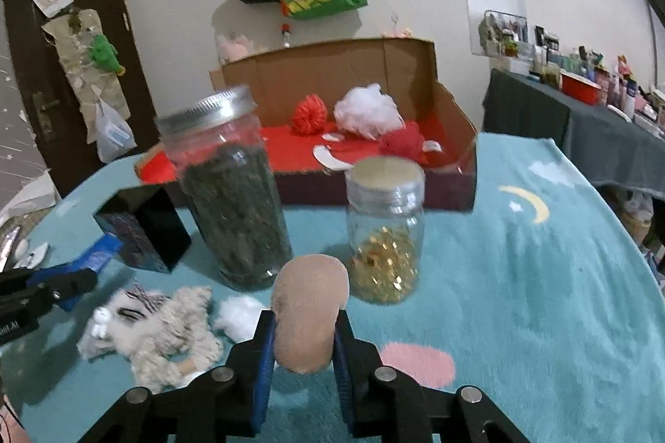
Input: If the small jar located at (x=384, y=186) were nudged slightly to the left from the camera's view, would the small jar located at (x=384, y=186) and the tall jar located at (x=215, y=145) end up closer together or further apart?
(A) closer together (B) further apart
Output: A
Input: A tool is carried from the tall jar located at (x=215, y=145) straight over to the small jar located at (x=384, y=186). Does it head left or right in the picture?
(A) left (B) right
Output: B
